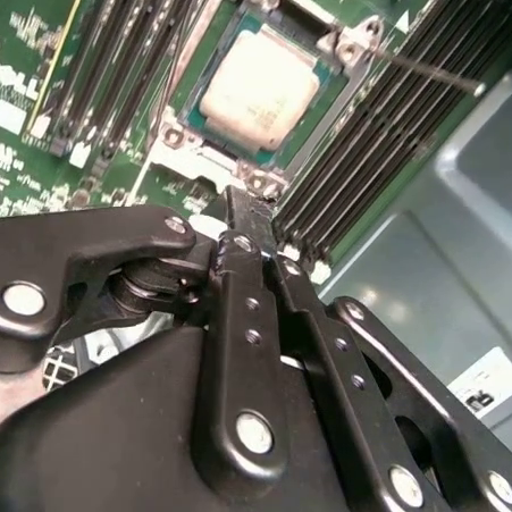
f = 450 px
**To drag the circuit board seen at (68, 89) away from the centre of the photo, which way should it be pulled, right or left?**
left

**Turning the photo upside down by spinning it 180 degrees, on which side would the circuit board seen at (68, 89) appear, right or left?**
right

